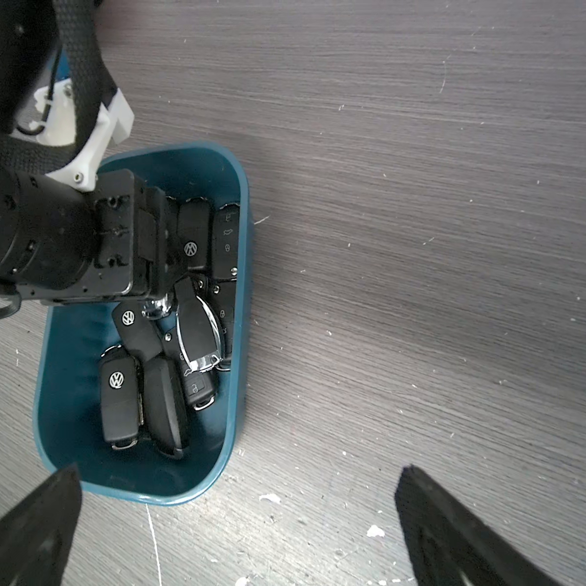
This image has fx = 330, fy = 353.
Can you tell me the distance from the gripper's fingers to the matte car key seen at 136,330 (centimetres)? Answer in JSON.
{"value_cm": 21.7}

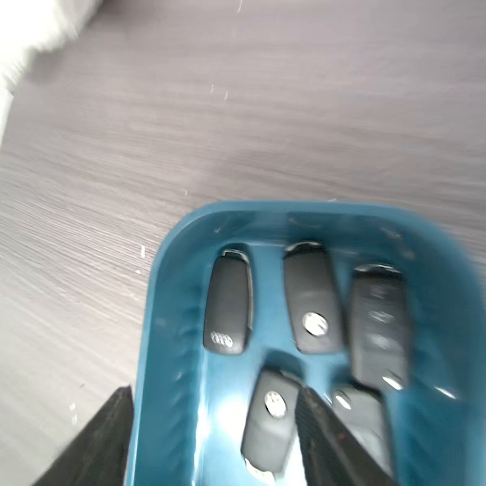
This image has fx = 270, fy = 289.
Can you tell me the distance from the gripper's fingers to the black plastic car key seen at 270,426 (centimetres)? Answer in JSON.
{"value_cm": 11.0}

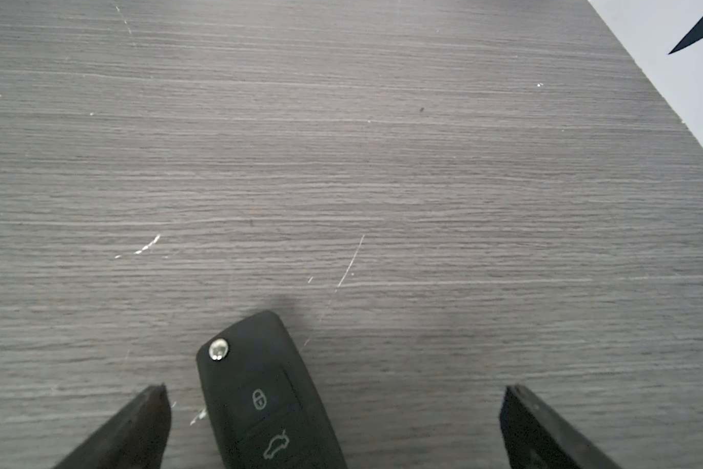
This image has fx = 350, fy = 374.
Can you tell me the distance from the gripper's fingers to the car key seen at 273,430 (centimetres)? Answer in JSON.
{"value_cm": 3.4}

